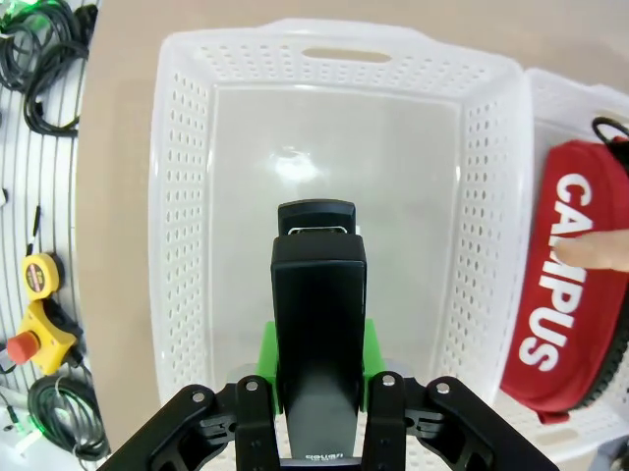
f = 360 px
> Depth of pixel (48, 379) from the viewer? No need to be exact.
From the lens, pixel (48, 379) is about 0.41 m away.
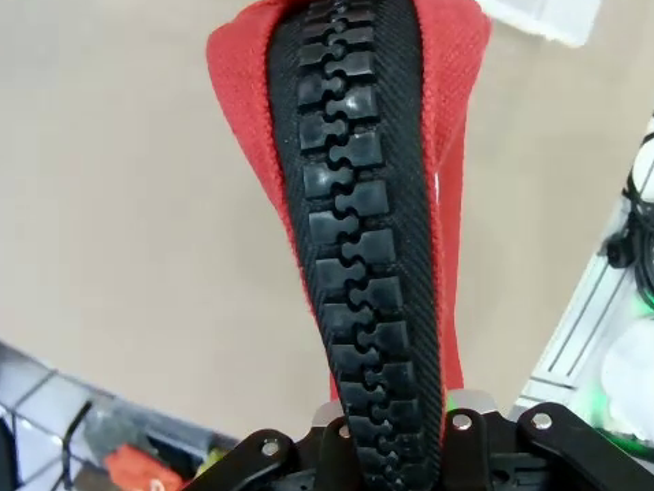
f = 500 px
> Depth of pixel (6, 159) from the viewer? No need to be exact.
From the lens, pixel (6, 159) is about 0.38 m away.
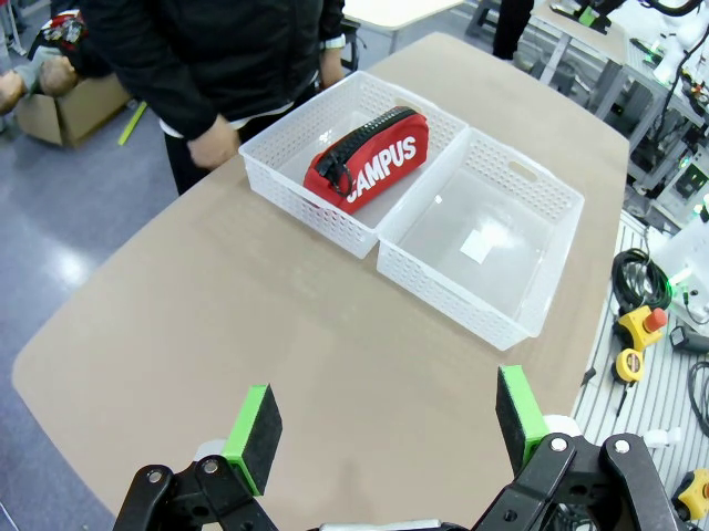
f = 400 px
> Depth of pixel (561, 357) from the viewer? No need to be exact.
From the lens, pixel (561, 357) is about 0.49 m away.
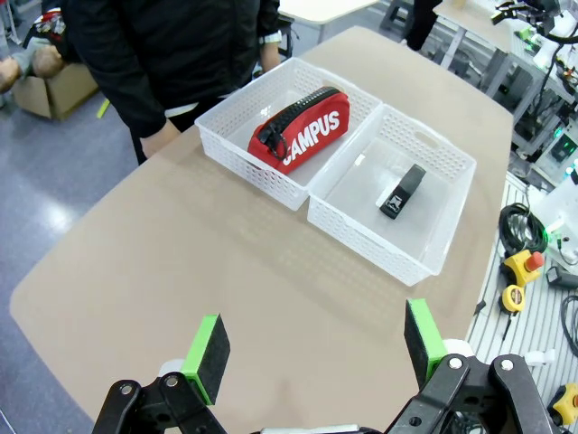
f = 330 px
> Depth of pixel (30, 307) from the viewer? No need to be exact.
From the lens, pixel (30, 307) is about 0.36 m away.
